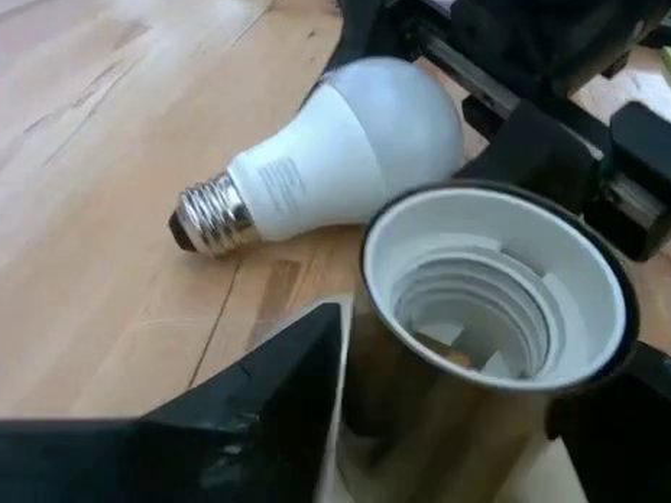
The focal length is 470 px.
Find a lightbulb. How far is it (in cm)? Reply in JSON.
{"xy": [343, 142], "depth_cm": 15.6}
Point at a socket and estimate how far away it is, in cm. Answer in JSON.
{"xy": [488, 308], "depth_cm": 9.4}
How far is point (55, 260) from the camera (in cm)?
15.0
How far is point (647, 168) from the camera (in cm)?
13.6
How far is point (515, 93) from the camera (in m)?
0.162
